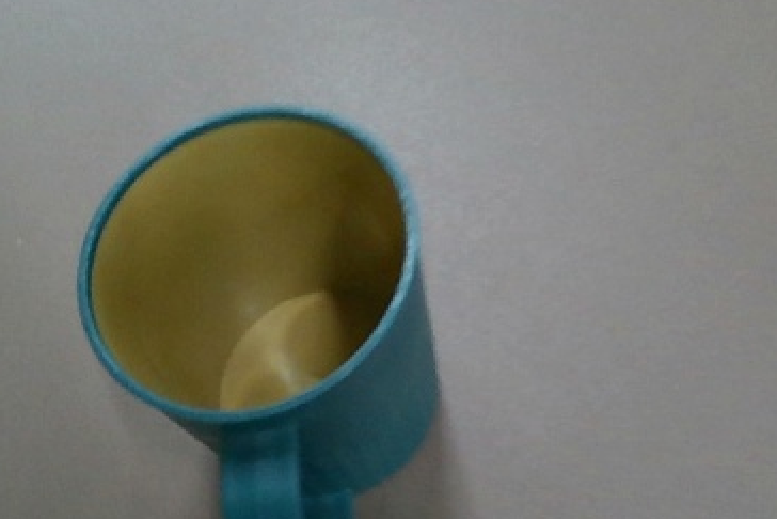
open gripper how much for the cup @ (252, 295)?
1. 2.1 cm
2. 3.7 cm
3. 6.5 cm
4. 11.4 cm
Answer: 3. 6.5 cm
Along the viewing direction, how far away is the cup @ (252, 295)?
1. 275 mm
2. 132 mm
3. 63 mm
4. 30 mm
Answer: 1. 275 mm
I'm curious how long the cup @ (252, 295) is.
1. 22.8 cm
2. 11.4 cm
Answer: 2. 11.4 cm
